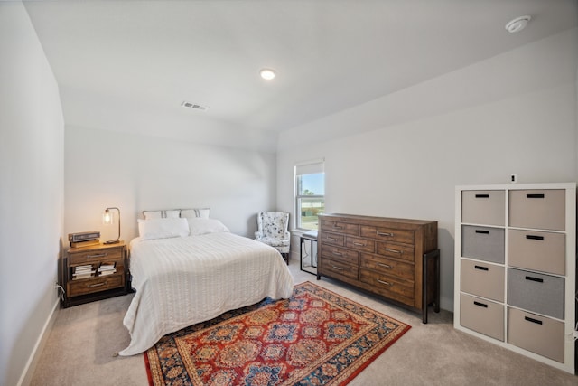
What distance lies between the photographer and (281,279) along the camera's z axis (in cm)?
292

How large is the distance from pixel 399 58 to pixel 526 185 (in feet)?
4.99

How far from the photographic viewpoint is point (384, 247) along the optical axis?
2799mm

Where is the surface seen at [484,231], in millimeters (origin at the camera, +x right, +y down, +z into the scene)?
(1809, 359, 2199)

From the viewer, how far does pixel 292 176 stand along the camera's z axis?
16.4 ft

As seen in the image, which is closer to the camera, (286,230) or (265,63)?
(265,63)

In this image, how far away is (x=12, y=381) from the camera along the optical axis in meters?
1.40

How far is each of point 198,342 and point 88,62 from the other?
2.82 meters

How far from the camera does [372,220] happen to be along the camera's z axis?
2.99 meters

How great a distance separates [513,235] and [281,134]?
12.7 ft

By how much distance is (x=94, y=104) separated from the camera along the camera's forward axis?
3.12m

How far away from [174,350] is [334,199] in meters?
2.99

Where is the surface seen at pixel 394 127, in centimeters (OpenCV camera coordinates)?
(145, -90, 327)

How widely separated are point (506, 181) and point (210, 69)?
10.4ft

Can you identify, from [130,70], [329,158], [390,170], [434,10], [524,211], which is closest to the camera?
[434,10]

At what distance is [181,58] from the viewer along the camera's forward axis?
7.30 feet

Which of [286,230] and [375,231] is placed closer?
[375,231]

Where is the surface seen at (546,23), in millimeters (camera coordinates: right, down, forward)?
(1931, -1265, 1780)

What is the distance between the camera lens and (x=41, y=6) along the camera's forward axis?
1614 mm

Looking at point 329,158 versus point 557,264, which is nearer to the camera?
point 557,264

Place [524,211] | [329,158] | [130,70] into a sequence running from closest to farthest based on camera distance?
[524,211]
[130,70]
[329,158]

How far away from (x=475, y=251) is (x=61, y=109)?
16.5 ft

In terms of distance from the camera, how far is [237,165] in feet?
16.1
